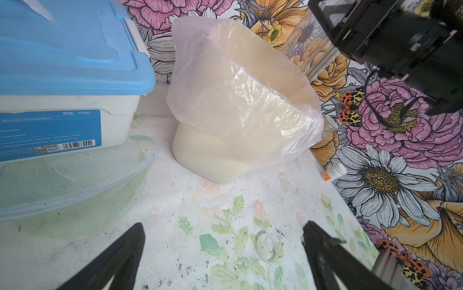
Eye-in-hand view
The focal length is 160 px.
Q1. Is the cream plastic-lined bin @ x=78, y=73 still farther away than 6 cm along the line the tool tip is pointing? Return a boolean.
A1. true

Q2. To center the cream plastic-lined bin @ x=78, y=73 on the gripper's axis, what sideways and vertical motion is required in cm? Use signs: + is right and up.
A2. [-17.1, 6.8]

Q3. I need the distance from the fingertips to the printed label @ x=45, y=132. I need it in cm.
A3. 29.5

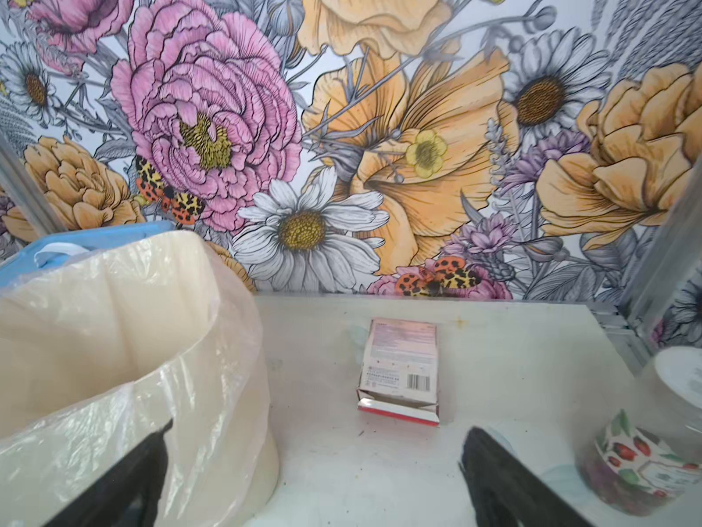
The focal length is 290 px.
Q4. Is the jar still farther away than 5 cm along the line the tool tip is pointing? Return a boolean.
A4. true

Q5. To center the jar on the gripper's axis, what sideways and vertical motion is required in cm? Positive means right and up.
A5. [27.8, -14.4]

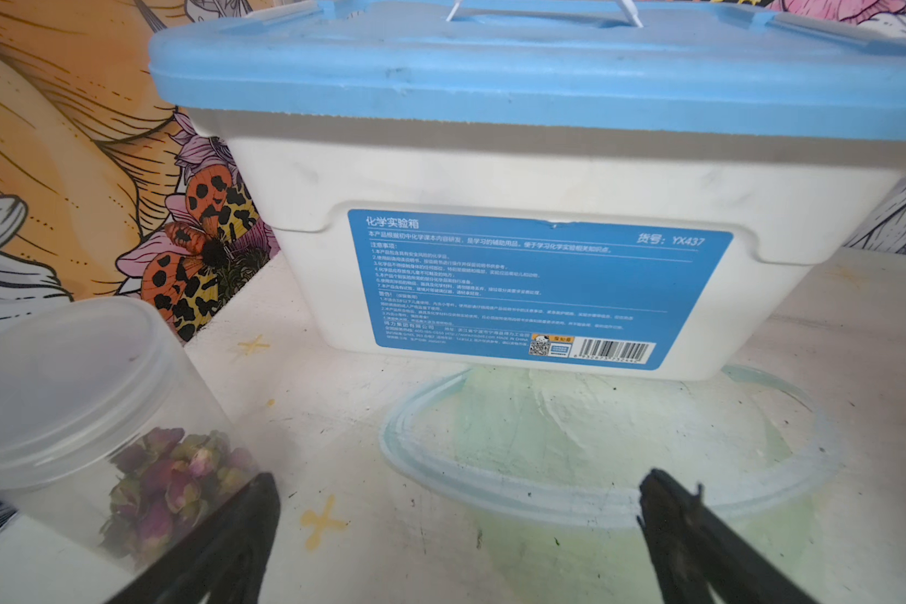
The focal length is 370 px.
Q6. Is the blue label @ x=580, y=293 still farther away than 20 cm along the line the tool tip is pointing? Return a boolean.
A6. false

Q7. To center the white storage box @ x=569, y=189 on the gripper's axis, what sideways and vertical motion is required in cm? Positive means right and up.
A7. [4.3, 5.3]

